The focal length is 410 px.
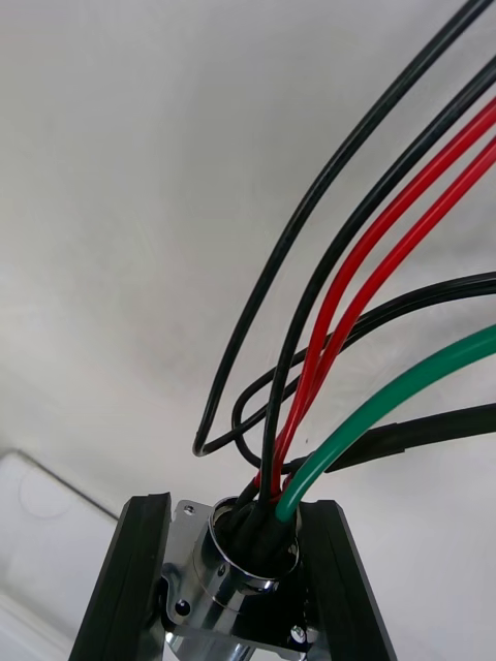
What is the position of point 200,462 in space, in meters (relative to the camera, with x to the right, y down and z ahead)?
(-0.023, 0.071, 0.216)

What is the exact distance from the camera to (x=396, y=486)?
16.0 cm

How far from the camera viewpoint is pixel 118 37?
0.108 meters

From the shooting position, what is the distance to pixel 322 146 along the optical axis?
101 millimetres

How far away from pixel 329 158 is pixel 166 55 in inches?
1.99

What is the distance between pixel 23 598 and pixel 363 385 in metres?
0.337

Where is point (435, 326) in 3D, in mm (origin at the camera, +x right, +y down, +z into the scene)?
(54, -1, 115)

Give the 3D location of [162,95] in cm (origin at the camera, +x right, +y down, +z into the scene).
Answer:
(-2.3, -6.5, 11.1)

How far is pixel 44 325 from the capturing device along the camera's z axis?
0.208 meters

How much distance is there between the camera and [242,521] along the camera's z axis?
0.088 metres

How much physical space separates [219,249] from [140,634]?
0.335ft

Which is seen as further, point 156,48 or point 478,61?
point 156,48

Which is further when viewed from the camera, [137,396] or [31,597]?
[31,597]

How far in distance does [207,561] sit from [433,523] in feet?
0.387

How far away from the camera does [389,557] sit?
0.622 ft

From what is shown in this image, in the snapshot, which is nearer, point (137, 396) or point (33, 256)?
point (33, 256)

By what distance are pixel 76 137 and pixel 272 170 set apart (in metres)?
0.070

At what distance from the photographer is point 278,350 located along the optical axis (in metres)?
0.147

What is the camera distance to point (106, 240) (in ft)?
0.504

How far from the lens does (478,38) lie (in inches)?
3.04

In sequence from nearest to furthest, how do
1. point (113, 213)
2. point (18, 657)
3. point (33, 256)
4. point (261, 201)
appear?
point (261, 201) < point (113, 213) < point (33, 256) < point (18, 657)

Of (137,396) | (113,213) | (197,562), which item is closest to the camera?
(197,562)
